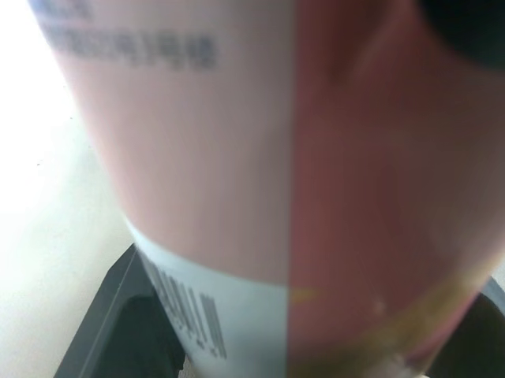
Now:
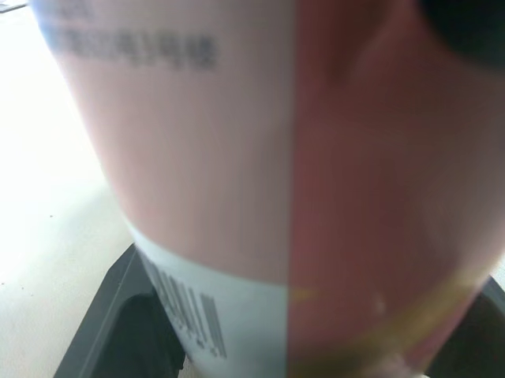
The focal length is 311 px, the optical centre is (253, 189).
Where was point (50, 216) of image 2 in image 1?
out of view
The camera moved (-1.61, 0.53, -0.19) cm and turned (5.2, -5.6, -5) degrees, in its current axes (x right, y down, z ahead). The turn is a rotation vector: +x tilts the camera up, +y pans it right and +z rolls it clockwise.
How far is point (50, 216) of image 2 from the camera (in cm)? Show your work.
Same point in image 1: out of view, so can't triangulate
Depth by eye ≈ 13.9 cm
